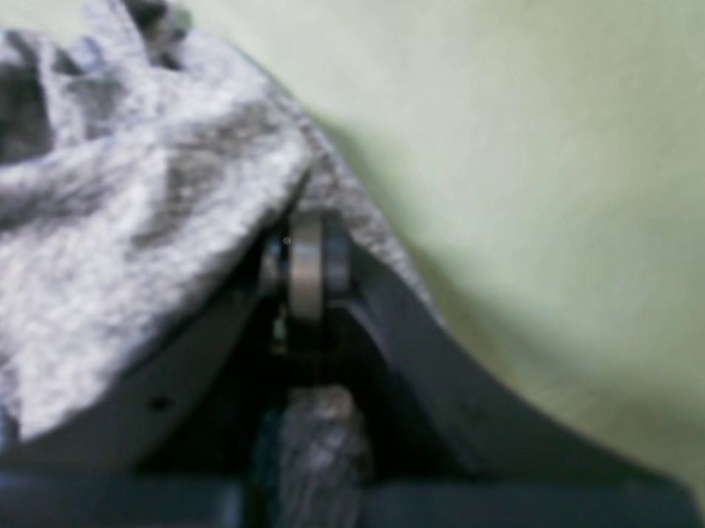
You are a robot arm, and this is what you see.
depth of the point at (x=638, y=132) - 9 cm
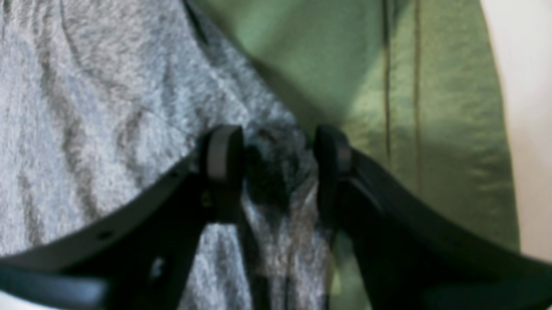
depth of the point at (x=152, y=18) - 13 cm
